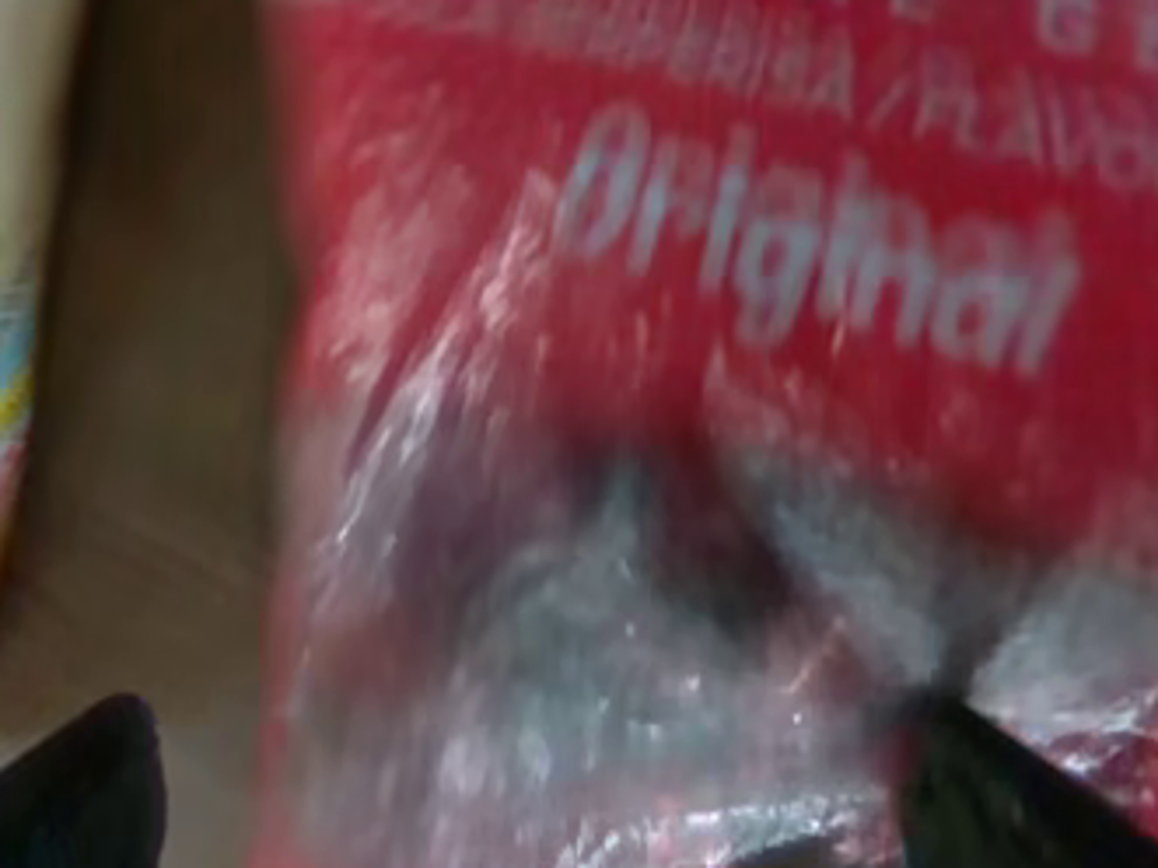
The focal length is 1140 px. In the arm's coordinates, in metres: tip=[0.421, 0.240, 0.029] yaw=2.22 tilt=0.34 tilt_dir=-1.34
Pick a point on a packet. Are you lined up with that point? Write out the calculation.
Packet: pixel (946, 120)
Going straight down, the gripper lands at: (624, 569)
Gap right in the image ≈ 0.028 m
Gap up in the image ≈ 0.053 m
Image right, in the arm's axes = (cos(yaw), sin(yaw)) = (cos(2.22), sin(2.22)) = (-0.605, 0.797)
Image up, in the arm's axes = (-sin(yaw), cos(yaw)) = (-0.797, -0.605)
Move = gap right × image right + gap up × image up = 0.028 × (-0.605, 0.797) + 0.053 × (-0.797, -0.605) = (-0.059, -0.010) m
Target = tip + move = (0.421, 0.240) + (-0.059, -0.010) = (0.362, 0.230) m
Length of the move = √((-0.059)² + (-0.010)²) = 0.060 m
Lined up (within 0.02 m)? 0.060 ≥ 0.02, so no
